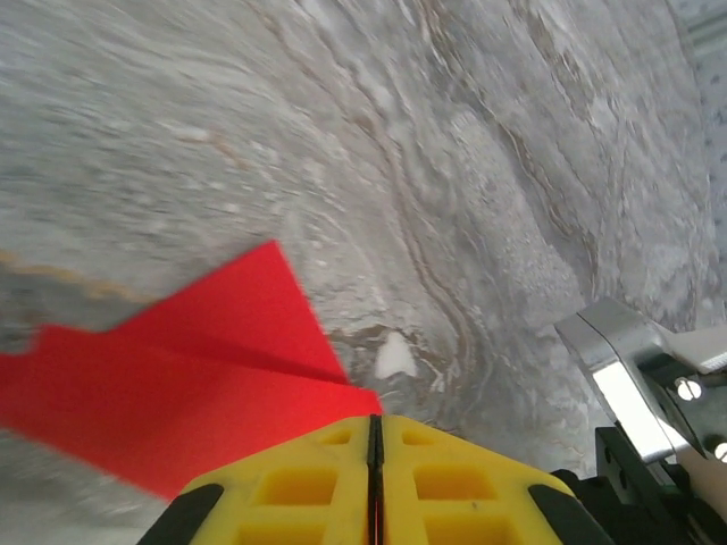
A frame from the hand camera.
1. Is the point at column 468, row 231 further back in the scene than the point at column 232, row 380? Return a boolean.
true
2. Find the depth of the red paper near column 194, row 386.
Roughly 4.7 inches from the viewpoint.
3. For the log: distance between the point at column 576, row 273 and the red paper near column 194, row 386?
Close to 9.7 inches.
4. Depth reading at the point at column 397, row 288?
6.9 inches from the camera.
5. Checking: how far is the point at column 535, row 145 from my camera right now?
Maybe 10.5 inches.
6. What's the z-distance of the point at column 541, row 401 from the camera?
Roughly 9.4 inches.
7. Is the point at column 306, row 442 less than 5.3 inches away from where the picture was taken? Return a boolean.
true
